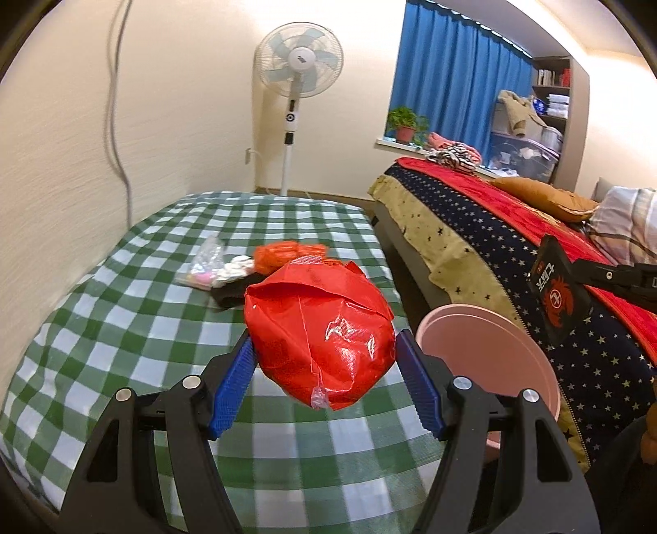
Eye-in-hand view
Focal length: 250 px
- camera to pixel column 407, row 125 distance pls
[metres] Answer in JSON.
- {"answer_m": 1.581}
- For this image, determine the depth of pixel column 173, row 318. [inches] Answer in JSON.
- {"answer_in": 9.6}
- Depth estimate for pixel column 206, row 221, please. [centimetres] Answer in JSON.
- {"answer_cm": 46.5}
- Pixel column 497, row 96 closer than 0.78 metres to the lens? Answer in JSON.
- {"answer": false}
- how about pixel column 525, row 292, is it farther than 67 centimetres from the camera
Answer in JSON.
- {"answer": false}
